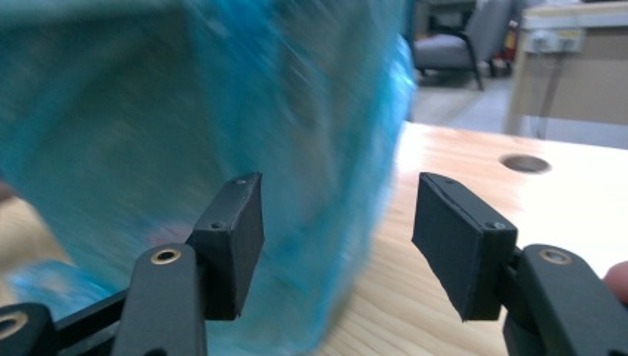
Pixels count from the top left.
how far pixel [624, 155] from pixel [605, 153]
Measure in centimeters.
Answer: 1.7 centimeters
please estimate depth for pixel [605, 153]
Measure in centimeters.
Answer: 37.9 centimeters
When you look at this photo, can you tell me which of the two, pixel [415, 160] or pixel [359, 304], is positioned farther away from the camera that took it?
Answer: Pixel [415, 160]
Figure out whether pixel [520, 88] or pixel [624, 155] is nearer the camera.
Answer: Pixel [624, 155]
